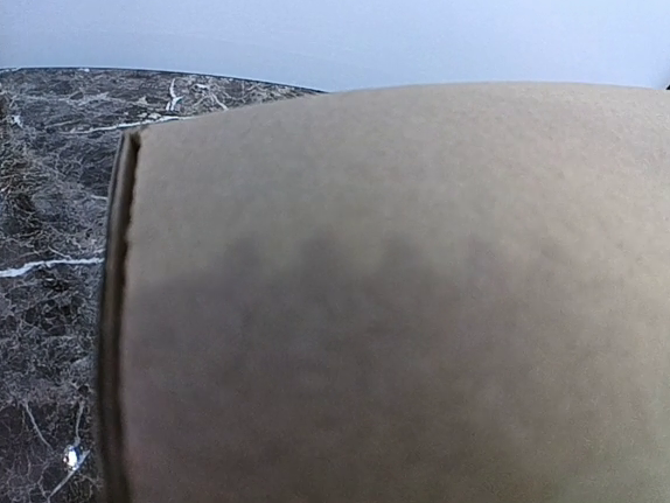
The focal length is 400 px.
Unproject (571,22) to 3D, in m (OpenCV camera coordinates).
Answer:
(0.371, -0.361, 0.483)

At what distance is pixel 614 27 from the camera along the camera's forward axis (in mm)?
484

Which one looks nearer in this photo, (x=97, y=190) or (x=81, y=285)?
(x=81, y=285)

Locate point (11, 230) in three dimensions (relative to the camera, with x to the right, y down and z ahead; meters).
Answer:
(-0.282, -0.020, 0.269)

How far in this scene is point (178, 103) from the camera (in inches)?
16.69

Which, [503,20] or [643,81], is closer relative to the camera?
[503,20]

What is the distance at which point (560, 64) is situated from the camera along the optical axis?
21.54 inches

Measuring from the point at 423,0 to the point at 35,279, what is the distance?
0.54m

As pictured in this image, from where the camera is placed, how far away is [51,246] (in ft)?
0.91

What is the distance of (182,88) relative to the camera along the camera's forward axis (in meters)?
0.44

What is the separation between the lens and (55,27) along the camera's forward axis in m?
0.39

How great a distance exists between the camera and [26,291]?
0.811 ft

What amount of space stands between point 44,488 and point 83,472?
0.103 ft

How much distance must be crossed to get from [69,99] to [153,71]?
0.388ft

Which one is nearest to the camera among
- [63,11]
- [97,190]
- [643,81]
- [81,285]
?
[81,285]

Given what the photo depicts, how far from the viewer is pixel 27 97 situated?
36.1 centimetres

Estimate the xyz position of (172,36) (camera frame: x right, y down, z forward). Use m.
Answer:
(-0.213, -0.282, 0.444)

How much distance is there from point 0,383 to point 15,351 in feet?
0.09

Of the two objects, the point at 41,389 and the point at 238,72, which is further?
the point at 238,72

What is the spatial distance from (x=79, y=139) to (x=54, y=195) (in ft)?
0.26

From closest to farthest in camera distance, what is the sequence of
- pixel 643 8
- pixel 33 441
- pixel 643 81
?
pixel 33 441
pixel 643 8
pixel 643 81

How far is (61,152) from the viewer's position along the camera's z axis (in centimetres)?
33.2

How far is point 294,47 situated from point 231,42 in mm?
85
